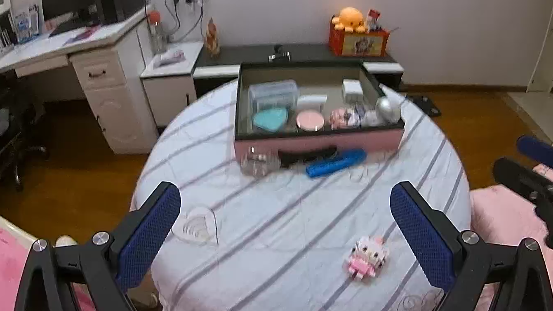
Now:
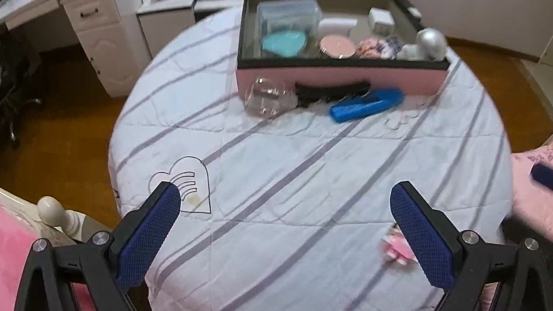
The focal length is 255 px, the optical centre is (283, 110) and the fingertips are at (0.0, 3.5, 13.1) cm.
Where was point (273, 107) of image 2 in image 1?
[262, 169]
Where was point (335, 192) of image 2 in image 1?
[309, 228]
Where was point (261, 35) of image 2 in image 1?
[252, 112]
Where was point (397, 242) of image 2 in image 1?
[356, 262]
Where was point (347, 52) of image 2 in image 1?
[318, 124]
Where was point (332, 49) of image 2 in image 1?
[306, 123]
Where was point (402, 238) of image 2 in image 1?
[361, 257]
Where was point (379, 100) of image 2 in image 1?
[344, 159]
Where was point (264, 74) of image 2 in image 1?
[255, 144]
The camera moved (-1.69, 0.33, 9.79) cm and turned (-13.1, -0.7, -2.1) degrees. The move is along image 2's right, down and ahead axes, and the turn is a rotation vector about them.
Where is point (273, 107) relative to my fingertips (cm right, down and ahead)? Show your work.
Same point in image 1: (262, 169)
Lens distortion: small
With the camera's turn undone = (262, 169) rotated by (13.1, 0.7, 2.1) degrees = (265, 109)
Shift in x = 265 - 273 = -8 px, too small to triangulate
Estimated depth: about 28.8 cm
Right of the camera = (x - centre x) * depth / focal length = (273 - 283) * 28.8 / 255 = -1.1 cm
Down from the camera = (y - centre y) * depth / focal length = (107 - 110) * 28.8 / 255 = -0.3 cm
From the fingertips = (right, down, depth) - fingertips = (-1.1, -0.3, 28.8) - (0.0, 3.5, 13.1) = (-1.1, -3.8, 15.7) cm
Between the fingers? no
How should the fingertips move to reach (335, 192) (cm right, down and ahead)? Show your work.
Same point in image 1: (309, 228)
Lens distortion: small
With the camera's turn undone = (309, 228) rotated by (13.1, 0.7, 2.1) degrees = (307, 164)
Shift in x = 307 - 335 = -28 px
Pixels from centre = 307 - 283 = 24 px
Depth = (focal length * move right - pixels from centre * move ahead) / shift = (255 * (-1.69) - 24 * 9.79) / (-28) = (-430.95 - 234.96) / (-28) = -665.91 / (-28) = 23.8 cm
Right of the camera: about 5.2 cm
Down from the camera: about 8.0 cm
From the fingertips = (right, down, depth) - fingertips = (5.2, 8.0, 23.8) - (0.0, 3.5, 13.1) = (5.2, 4.5, 10.7) cm
Between the fingers? no
